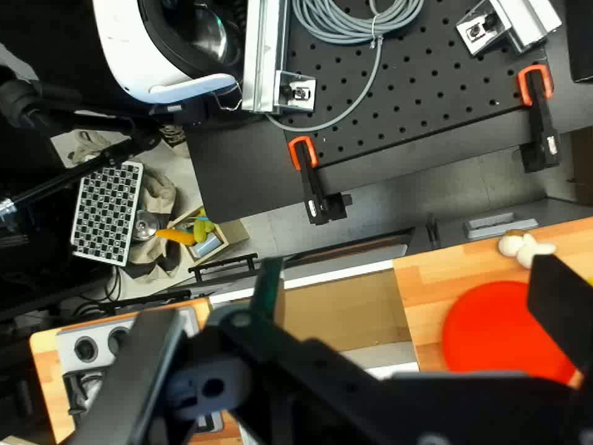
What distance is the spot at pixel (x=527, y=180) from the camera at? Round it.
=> 114 centimetres
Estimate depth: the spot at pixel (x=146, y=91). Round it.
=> 52 centimetres
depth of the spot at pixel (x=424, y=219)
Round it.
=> 124 centimetres
